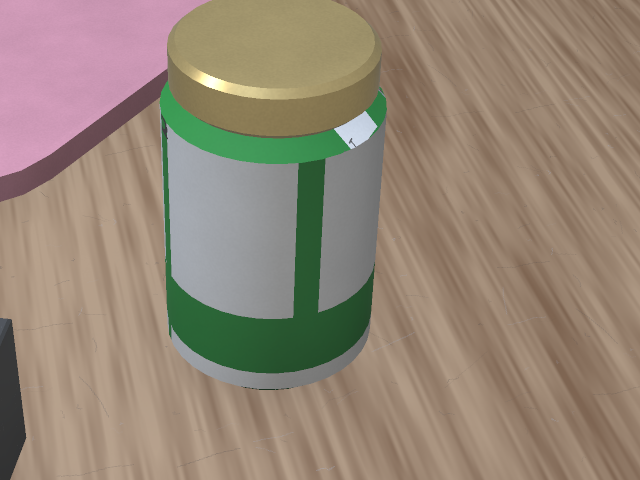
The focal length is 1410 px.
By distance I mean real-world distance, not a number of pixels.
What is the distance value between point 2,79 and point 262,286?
21.0 cm

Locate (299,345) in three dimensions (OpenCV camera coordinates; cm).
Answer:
(-0.6, 3.0, 40.5)

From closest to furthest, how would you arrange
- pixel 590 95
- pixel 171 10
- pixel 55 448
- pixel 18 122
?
pixel 55 448 → pixel 18 122 → pixel 590 95 → pixel 171 10

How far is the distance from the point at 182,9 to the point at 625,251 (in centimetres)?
22.8

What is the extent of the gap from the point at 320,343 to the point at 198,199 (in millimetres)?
59

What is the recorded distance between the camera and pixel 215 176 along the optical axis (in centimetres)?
37.2

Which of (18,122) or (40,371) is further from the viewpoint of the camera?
(18,122)

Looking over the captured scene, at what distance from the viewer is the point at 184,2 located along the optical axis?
0.610m

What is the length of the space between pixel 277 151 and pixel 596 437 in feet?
0.427

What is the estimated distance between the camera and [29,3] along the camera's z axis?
0.604m

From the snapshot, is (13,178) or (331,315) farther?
(13,178)

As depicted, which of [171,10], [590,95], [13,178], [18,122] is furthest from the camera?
[171,10]

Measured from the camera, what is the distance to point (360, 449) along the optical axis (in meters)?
0.404

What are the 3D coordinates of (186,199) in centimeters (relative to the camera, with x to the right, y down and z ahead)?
(-3.6, -1.1, 38.5)

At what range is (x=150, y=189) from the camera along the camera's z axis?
0.503 m

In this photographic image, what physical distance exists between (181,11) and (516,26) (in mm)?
145

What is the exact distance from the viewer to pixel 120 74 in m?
0.560

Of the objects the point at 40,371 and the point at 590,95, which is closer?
the point at 40,371

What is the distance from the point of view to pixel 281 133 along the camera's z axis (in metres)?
0.363

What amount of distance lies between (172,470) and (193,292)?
0.050 metres

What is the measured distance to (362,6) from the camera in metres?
0.620

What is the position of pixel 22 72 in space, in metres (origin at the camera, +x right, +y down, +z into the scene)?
(-0.118, -0.066, 0.558)

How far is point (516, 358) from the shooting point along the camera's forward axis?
43.8 cm
